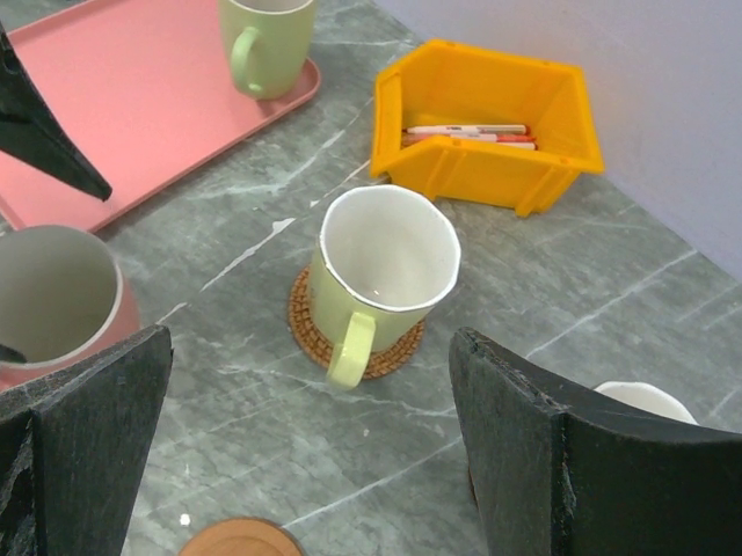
Operator: How much approach distance remains between the fingertips and the pale green mug seen at column 267, row 26 (m)?
Robot: Approximately 0.316 m.
Operator: How far does the hand need to go straight ahead to be even with the woven coaster seen at column 318, row 353 (m)?
Robot: Approximately 0.113 m.
Operator: How much further along its pointing direction must the tool tip go to reach the level of the pale pink cup (m)?
Robot: Approximately 0.106 m.
Operator: Robot, how far are your fingertips from the dark brown coaster seen at column 242, row 535 (m)?
Robot: Approximately 0.219 m.
Operator: Based on this wrist cam shot, is the pale pink cup left of where the TCP is now? Write 1 for yes and 0 for no.
Robot: 1
